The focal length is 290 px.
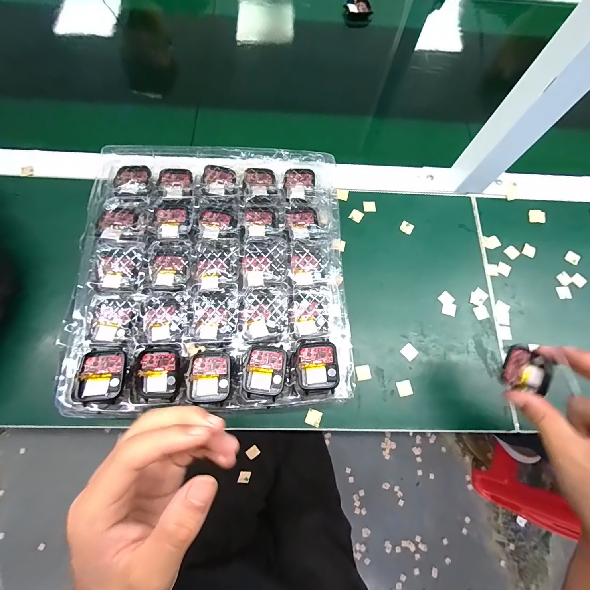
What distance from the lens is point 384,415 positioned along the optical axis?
31.1 cm

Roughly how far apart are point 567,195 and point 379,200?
0.269 metres

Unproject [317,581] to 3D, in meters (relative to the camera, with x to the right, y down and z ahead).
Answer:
(0.028, 0.346, 0.347)

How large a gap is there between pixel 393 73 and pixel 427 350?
66.8cm

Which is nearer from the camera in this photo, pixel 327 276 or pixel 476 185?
pixel 327 276

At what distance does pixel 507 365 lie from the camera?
25.2 cm

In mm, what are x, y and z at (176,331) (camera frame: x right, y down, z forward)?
(-116, 36, 281)

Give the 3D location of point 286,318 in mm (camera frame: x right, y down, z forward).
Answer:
(-8, 23, 288)

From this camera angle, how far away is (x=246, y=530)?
38.6 cm

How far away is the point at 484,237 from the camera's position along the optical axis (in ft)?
1.243

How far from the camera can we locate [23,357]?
0.318 metres

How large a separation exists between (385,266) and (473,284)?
110mm

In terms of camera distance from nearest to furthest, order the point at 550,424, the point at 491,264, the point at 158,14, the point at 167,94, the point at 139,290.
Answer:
1. the point at 550,424
2. the point at 139,290
3. the point at 491,264
4. the point at 158,14
5. the point at 167,94

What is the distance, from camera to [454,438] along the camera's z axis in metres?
0.978

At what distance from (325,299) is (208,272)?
0.125m

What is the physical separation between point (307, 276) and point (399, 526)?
1.002m

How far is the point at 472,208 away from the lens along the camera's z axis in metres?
0.388

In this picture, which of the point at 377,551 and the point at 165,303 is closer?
the point at 165,303

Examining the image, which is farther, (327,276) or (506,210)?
(506,210)

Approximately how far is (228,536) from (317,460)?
14.3 centimetres

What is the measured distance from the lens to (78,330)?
0.273 metres

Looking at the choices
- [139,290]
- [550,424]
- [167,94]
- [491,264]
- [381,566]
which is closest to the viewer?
[550,424]

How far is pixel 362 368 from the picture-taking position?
1.061ft
